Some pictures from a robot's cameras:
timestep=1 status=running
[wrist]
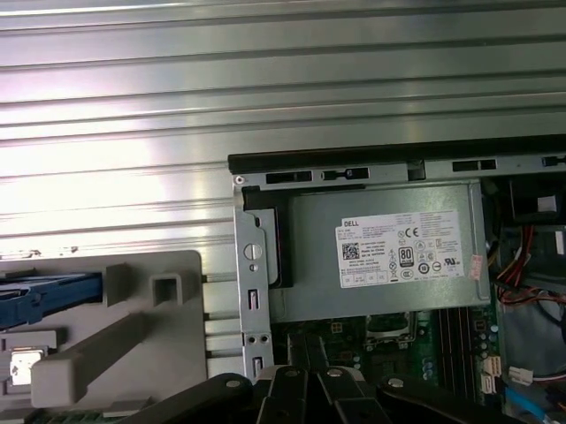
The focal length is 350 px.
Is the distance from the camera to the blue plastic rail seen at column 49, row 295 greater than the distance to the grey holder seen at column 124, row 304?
No.

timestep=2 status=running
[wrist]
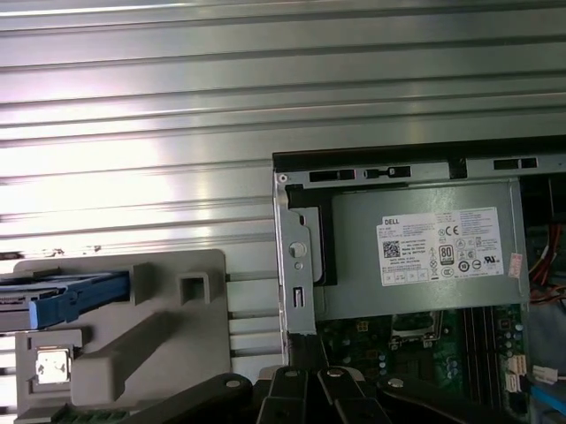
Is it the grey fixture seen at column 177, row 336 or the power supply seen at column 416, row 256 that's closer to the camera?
power supply

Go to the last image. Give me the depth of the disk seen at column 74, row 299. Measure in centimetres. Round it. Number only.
24

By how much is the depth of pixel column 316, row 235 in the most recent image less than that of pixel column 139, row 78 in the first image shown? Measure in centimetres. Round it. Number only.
17

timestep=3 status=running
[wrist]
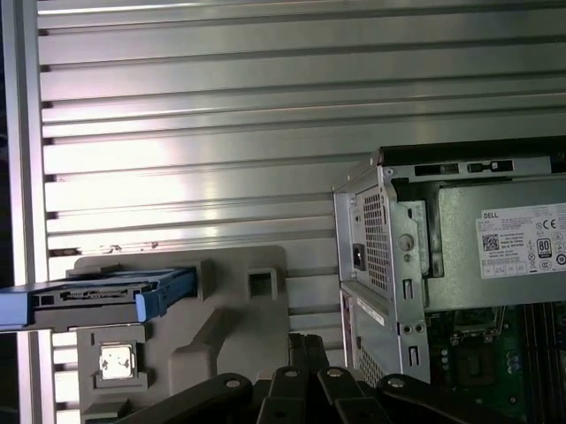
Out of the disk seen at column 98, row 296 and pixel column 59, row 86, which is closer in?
disk seen at column 98, row 296

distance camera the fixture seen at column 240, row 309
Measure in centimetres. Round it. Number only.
36

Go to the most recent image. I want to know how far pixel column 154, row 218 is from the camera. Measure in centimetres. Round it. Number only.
37

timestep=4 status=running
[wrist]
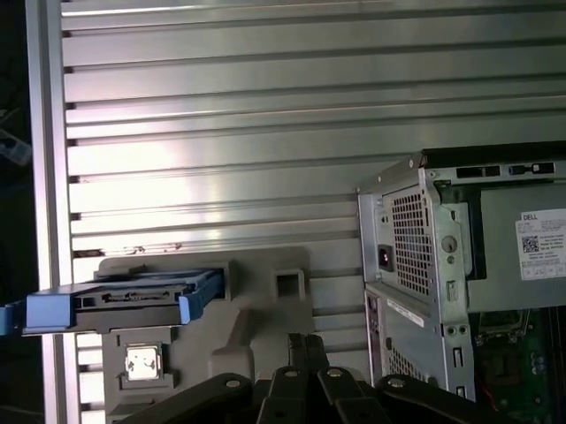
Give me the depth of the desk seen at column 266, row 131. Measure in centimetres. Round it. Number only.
38

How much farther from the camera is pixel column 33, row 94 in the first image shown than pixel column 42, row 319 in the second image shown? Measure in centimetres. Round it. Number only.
17

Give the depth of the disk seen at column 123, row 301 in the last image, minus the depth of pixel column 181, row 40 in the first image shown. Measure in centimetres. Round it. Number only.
-17

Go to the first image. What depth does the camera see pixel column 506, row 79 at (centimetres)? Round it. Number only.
39

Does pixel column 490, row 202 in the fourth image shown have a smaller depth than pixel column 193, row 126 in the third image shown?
Yes.

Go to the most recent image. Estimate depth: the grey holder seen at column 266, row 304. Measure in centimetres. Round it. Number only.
36

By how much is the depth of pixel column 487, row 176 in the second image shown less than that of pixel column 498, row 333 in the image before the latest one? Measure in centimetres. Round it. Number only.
14

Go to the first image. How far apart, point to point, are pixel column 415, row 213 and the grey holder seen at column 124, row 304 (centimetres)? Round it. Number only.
30

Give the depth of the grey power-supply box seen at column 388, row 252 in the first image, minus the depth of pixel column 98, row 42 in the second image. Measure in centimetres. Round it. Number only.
-16

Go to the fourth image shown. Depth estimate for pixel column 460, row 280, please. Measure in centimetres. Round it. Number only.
20

